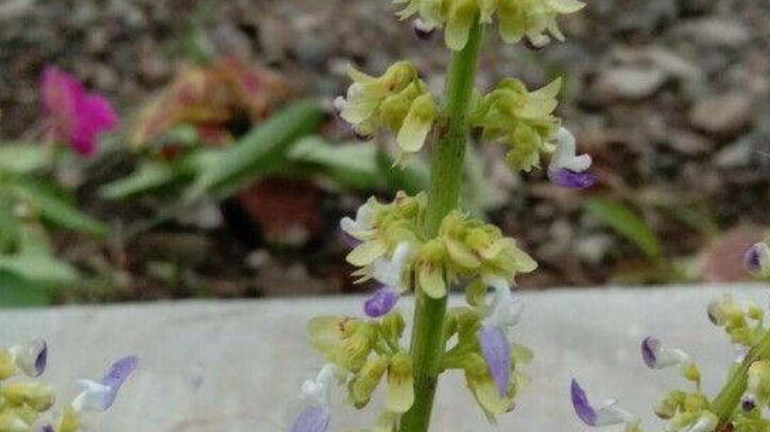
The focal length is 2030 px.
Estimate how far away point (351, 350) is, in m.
0.24
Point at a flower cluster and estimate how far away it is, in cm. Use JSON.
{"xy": [480, 0], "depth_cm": 22.9}
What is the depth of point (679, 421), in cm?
24.8
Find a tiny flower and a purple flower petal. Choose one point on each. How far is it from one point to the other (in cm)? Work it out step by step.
Tiny flower: pixel (497, 334), depth ≈ 23.9 cm
Purple flower petal: pixel (496, 355), depth ≈ 23.8 cm
Difference in the image plane ≈ 0.2 cm
Depth difference = 23.9 - 23.8 = 0.1 cm
Total distance = sqrt(difference in the image plane^2 + depth difference^2) = sqrt(0.2^2 + 0.1^2) = 0.2 cm
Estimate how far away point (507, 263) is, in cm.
23.6
